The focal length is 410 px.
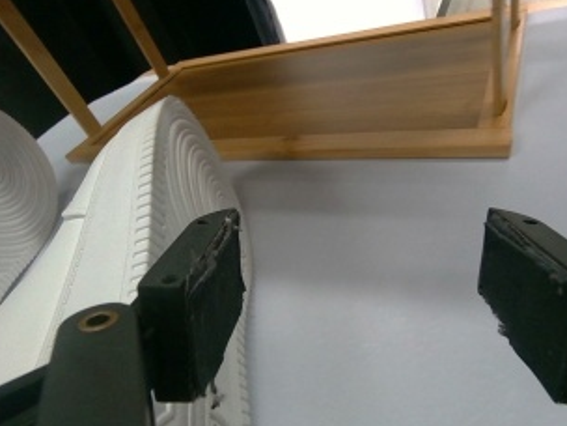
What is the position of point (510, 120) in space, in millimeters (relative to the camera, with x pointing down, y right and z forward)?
(-61, 148, 250)

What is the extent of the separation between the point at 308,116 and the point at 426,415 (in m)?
0.265

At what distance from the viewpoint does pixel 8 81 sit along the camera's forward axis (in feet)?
3.992

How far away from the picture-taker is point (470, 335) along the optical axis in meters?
0.173

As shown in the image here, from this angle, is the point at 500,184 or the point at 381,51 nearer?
the point at 500,184

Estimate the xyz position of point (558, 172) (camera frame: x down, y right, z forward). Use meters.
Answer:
(-0.023, 0.159, 0.218)

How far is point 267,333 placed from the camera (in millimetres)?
216

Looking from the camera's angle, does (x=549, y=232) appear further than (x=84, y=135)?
No

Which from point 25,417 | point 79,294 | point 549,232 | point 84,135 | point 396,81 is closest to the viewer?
point 25,417

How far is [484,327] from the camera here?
17.3 centimetres

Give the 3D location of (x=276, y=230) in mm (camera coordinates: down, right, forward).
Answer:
(12, -3, 272)

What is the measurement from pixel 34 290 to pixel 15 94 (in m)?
1.314

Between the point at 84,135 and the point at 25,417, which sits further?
the point at 84,135

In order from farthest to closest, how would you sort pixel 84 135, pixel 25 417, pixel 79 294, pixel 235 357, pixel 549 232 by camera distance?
pixel 84 135 → pixel 235 357 → pixel 79 294 → pixel 549 232 → pixel 25 417

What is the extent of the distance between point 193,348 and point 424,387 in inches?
5.14

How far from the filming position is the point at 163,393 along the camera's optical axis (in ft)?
0.242

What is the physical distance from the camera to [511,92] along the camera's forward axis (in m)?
0.272

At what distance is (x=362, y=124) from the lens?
319 millimetres

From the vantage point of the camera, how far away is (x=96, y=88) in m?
1.622

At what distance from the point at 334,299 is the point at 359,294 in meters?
0.013

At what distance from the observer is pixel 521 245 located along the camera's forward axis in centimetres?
8.2

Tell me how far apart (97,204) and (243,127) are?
0.236 meters

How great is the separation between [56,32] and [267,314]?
1.643m
